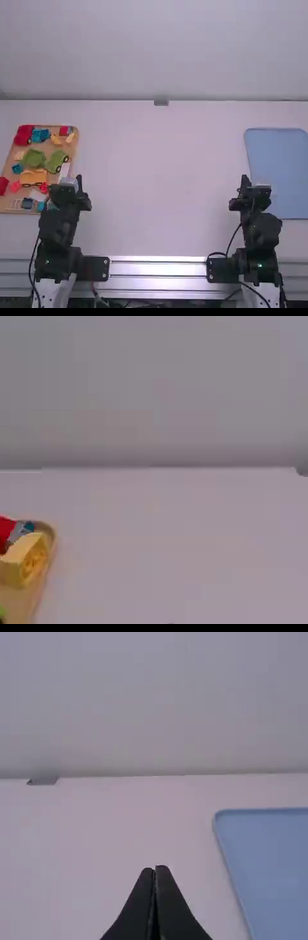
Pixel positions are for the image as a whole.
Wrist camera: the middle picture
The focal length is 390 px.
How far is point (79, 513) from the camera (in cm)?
46.8
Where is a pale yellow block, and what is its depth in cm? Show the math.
Location: (25, 558)
Edges: (3, 582), (47, 537)
Apparent size = sqrt((47 - 3)^2 + (582 - 537)^2) = 63 px
Actual size: about 5.8 cm
Depth = focal length * actual size / apparent size = 390 * 5.8 / 63 = 35.9 cm
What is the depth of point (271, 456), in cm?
59.4
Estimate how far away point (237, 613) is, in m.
0.339
